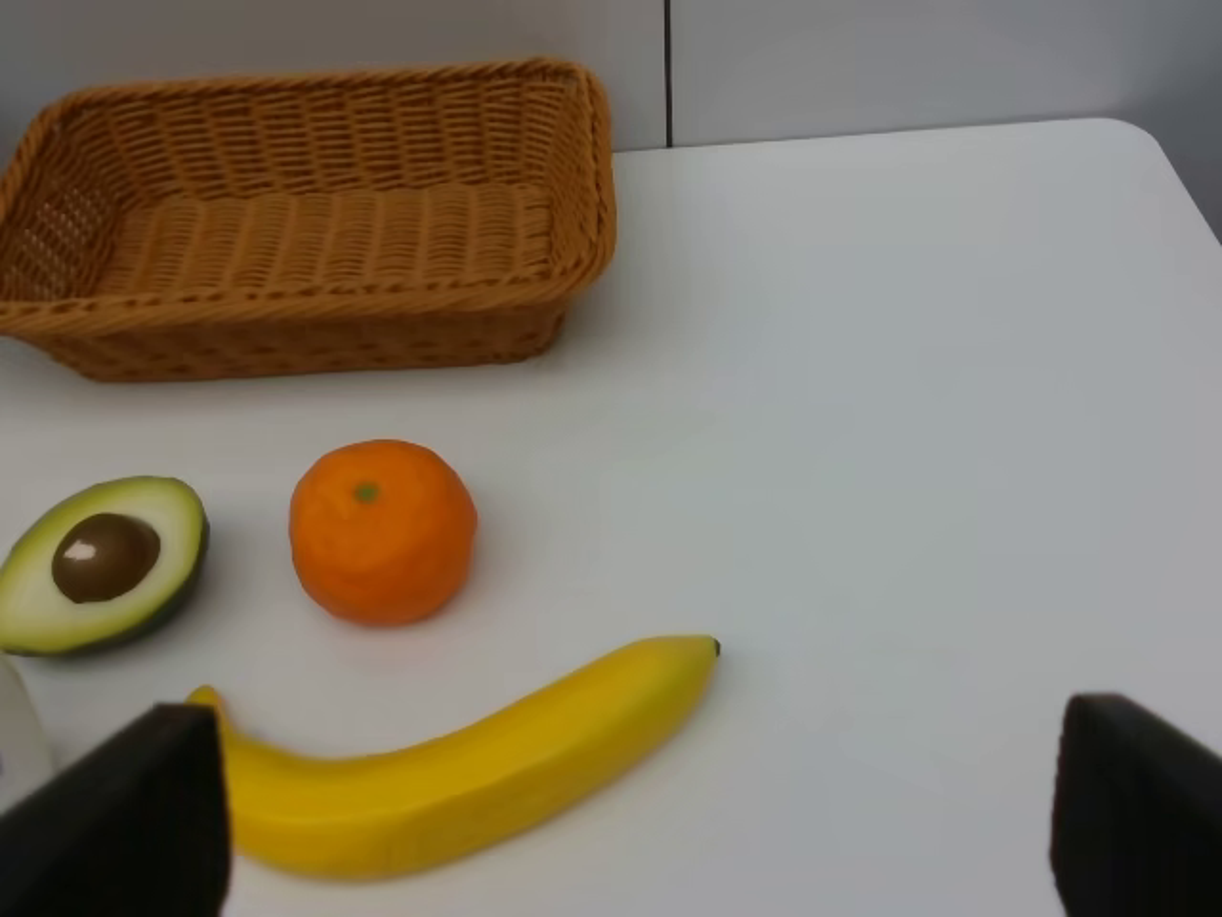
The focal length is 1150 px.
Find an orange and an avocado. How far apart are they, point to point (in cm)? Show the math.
Orange: pixel (379, 514), depth: about 43.0 cm
Avocado: pixel (107, 564), depth: about 42.9 cm
Gap in the image plane: about 10.1 cm
Depth gap = 43.0 - 42.9 = 0.1 cm
Total distance = sqrt(gap in the image plane^2 + depth gap^2) = sqrt(10.1^2 + 0.1^2) = 10.1 cm
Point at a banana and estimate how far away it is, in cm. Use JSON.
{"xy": [392, 812], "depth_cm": 37.1}
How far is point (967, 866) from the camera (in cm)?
38.6
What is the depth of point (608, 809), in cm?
40.4
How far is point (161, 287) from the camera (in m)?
0.60
